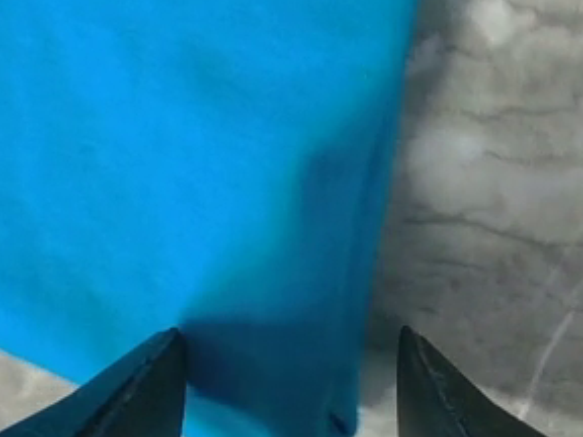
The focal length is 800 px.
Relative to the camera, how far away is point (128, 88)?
0.453 feet

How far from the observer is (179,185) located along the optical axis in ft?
0.465

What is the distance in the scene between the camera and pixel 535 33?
0.110 meters

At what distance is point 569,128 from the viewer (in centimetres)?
11.5

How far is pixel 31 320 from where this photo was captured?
179 mm

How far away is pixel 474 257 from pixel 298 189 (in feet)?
0.105

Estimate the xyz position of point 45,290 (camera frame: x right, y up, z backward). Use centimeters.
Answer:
(-5.3, -1.6, -17.2)

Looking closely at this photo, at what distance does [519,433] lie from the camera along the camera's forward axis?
0.308 ft

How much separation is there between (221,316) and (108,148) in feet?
0.122

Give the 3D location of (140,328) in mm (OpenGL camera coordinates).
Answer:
(-31, -22, -162)

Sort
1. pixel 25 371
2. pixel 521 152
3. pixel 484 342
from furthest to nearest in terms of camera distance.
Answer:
1. pixel 25 371
2. pixel 484 342
3. pixel 521 152

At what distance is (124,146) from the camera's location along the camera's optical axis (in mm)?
144

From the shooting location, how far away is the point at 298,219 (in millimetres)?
132

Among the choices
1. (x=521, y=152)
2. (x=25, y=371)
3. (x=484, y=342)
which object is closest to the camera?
(x=521, y=152)

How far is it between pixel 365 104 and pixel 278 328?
4.6cm

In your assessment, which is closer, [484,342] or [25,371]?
[484,342]

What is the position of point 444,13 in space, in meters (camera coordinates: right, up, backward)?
(0.022, 0.029, -0.115)

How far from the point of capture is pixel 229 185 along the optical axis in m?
0.136

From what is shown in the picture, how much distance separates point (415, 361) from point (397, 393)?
1.9 cm

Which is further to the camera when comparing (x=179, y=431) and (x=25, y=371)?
(x=25, y=371)

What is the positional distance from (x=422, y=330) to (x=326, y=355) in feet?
0.064

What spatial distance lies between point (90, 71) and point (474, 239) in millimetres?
72

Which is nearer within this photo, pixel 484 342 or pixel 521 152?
pixel 521 152
